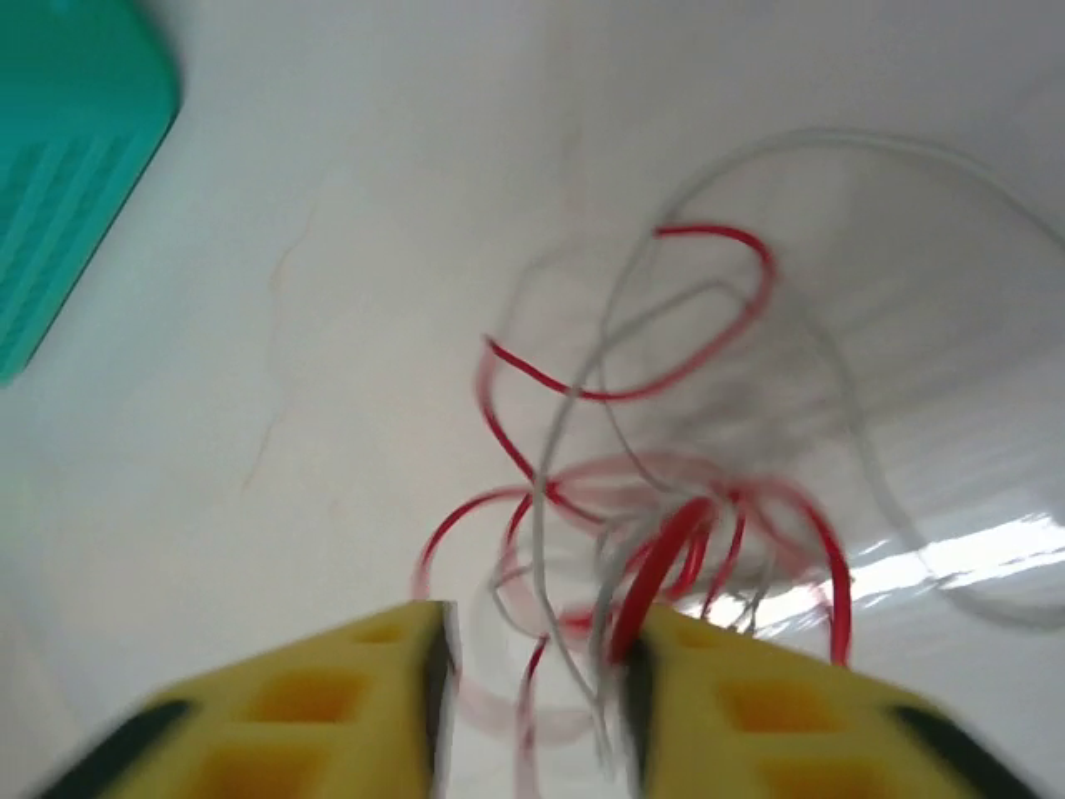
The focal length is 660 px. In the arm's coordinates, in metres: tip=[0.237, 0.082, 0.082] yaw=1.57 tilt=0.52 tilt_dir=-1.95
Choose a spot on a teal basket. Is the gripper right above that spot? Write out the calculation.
Teal basket: at (87, 70)
Going straight down, the gripper lands at: (680, 470)
Offset right in the image ~ -0.152 m
Offset up in the image ~ 0.094 m
Image right, in the arm's axes = (cos(yaw), sin(yaw)) = (cos(1.57), sin(1.57)) = (0.001, 1.000)
Image up, in the arm's axes = (-sin(yaw), cos(yaw)) = (-1.000, 0.001)
Move = offset right * image right + offset up * image up = -0.152 * (0.001, 1.000) + 0.094 * (-1.000, 0.001) = (-0.094, -0.152) m
Goal = tip + move = (0.237, 0.082) + (-0.094, -0.152) = (0.143, -0.070) m
Length of the move = sqrt((-0.094)**2 + (-0.152)**2) = 0.179 m
Lined up (within 0.02 m)? 0.179 >= 0.02, so no
